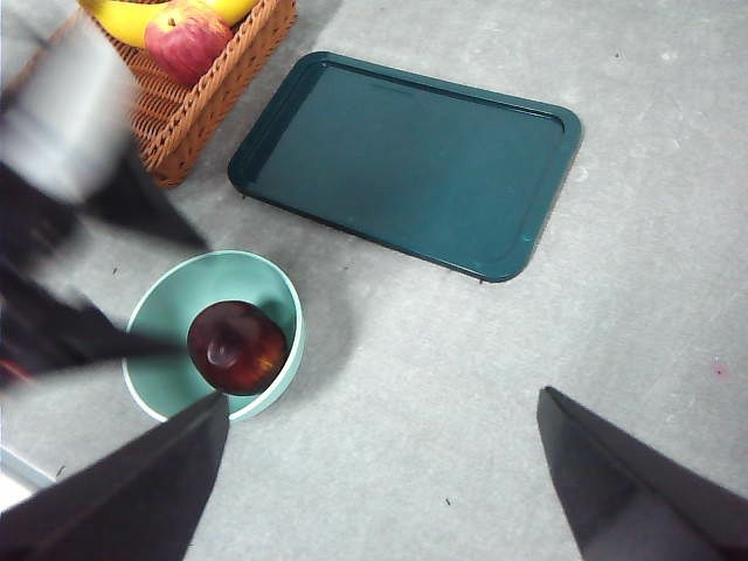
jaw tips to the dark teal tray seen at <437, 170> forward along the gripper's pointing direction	0.327m
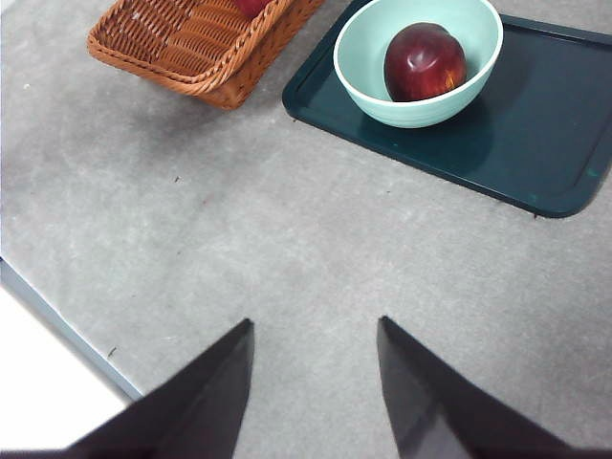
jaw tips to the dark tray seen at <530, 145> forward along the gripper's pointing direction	0.212m
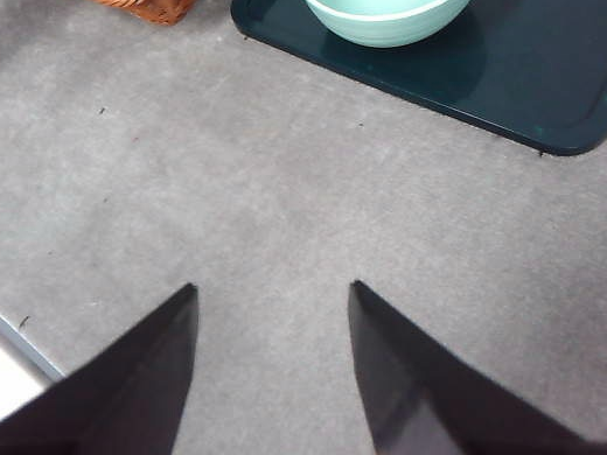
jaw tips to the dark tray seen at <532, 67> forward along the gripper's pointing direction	0.213m
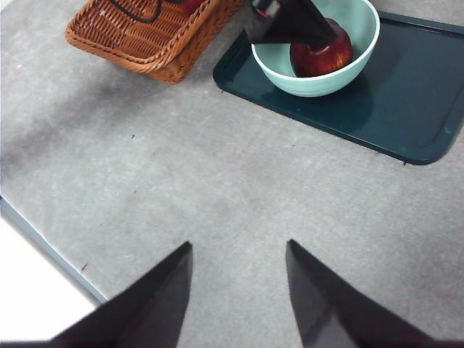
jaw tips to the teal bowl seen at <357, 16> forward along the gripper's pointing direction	0.256m
